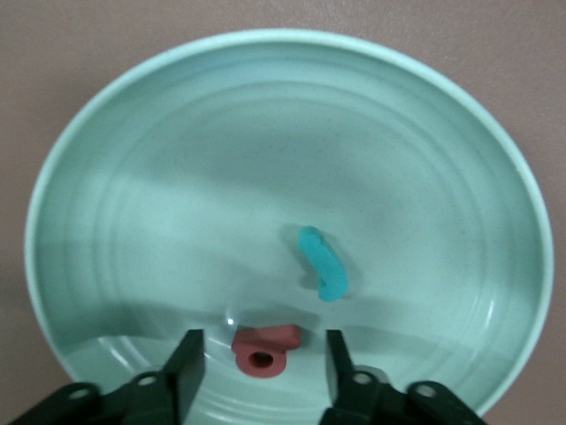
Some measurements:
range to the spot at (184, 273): 14.8 centimeters
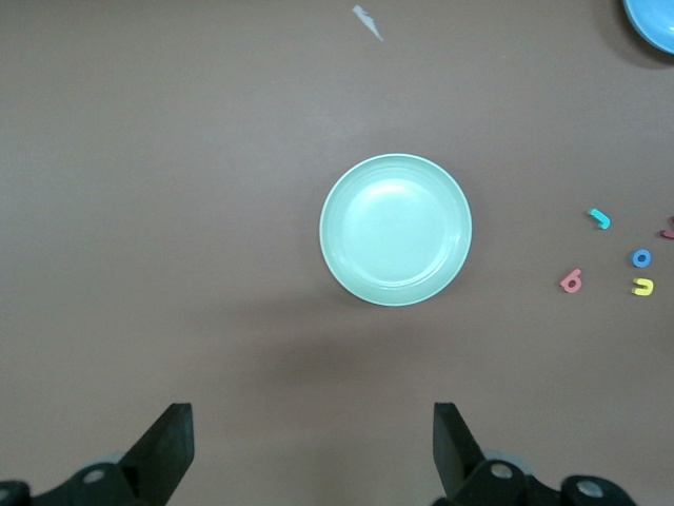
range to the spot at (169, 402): 57.9 centimeters
